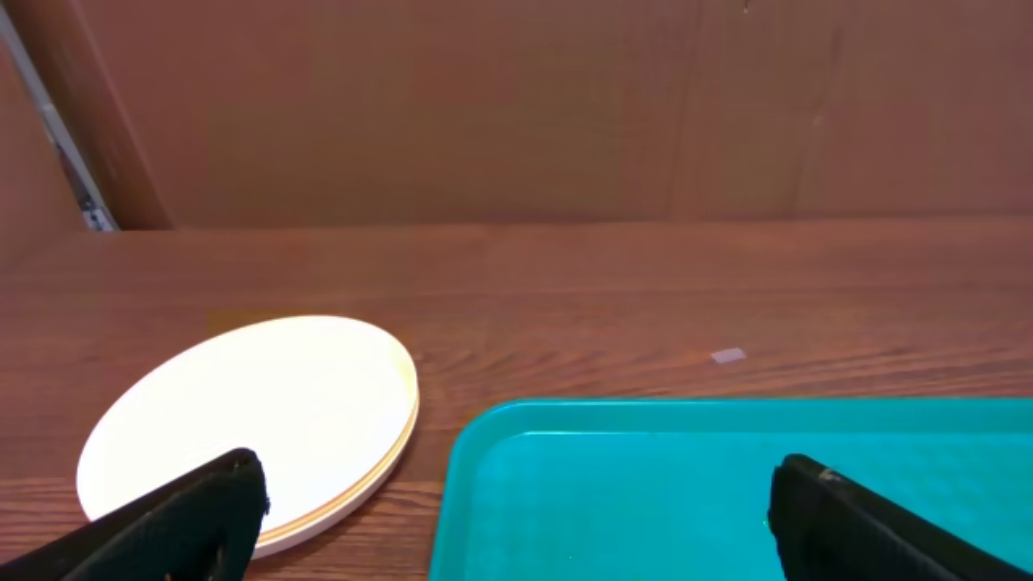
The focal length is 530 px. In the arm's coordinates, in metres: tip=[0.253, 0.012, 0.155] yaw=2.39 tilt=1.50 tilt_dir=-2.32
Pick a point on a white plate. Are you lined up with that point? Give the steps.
White plate: at (292, 388)
Where the gripper would land if it went straight down: below the picture
Gap right in the picture ≈ -0.161 m
Gap up in the picture ≈ 0.216 m
Picture right, in the arm's axes = (cos(yaw), sin(yaw)) = (cos(2.39), sin(2.39)) = (-0.731, 0.683)
Picture up, in the arm's axes = (-sin(yaw), cos(yaw)) = (-0.683, -0.731)
Move = gap right × picture right + gap up × picture up = -0.161 × (-0.731, 0.683) + 0.216 × (-0.683, -0.731) = (-0.030, -0.268) m
Target = tip + move = (0.253, 0.012) + (-0.030, -0.268) = (0.223, -0.256) m
Length of the move = √((-0.030)² + (-0.268)²) = 0.270 m
Lined up (within 0.02 m)? 0.270 ≥ 0.02, so no
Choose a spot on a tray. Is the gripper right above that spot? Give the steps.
Tray: at (607, 489)
Where the gripper would land if it went straight down: below the picture
Gap right in the picture ≈ 0.047 m
Gap up in the picture ≈ 0.130 m
Picture right, in the arm's axes = (cos(yaw), sin(yaw)) = (cos(2.39), sin(2.39)) = (-0.731, 0.683)
Picture up, in the arm's axes = (-sin(yaw), cos(yaw)) = (-0.683, -0.731)
Move = gap right × picture right + gap up × picture up = 0.047 × (-0.731, 0.683) + 0.130 × (-0.683, -0.731) = (-0.123, -0.063) m
Target = tip + move = (0.253, 0.012) + (-0.123, -0.063) = (0.130, -0.051) m
Length of the move = √((-0.123)² + (-0.063)²) = 0.138 m
Lined up (within 0.02 m)? 0.138 ≥ 0.02, so no
